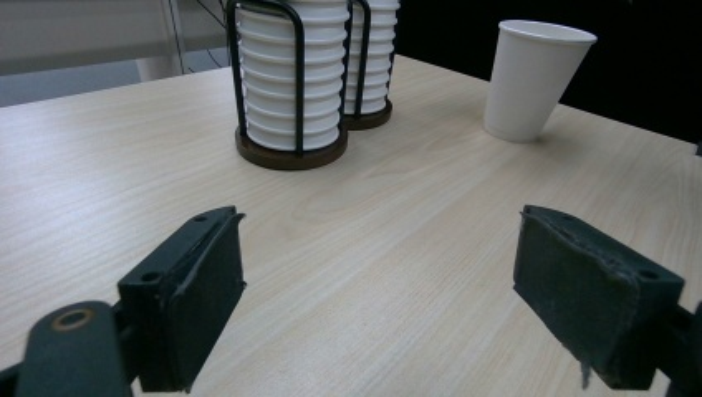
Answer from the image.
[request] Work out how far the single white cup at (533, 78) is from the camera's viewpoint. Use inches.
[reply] 13.5 in
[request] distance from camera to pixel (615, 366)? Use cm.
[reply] 7.0 cm
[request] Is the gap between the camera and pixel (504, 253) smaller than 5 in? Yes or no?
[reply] No
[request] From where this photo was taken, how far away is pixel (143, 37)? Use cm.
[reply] 147.9 cm
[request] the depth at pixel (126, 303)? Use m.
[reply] 0.065 m
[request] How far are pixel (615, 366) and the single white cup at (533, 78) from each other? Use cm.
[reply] 33.5 cm
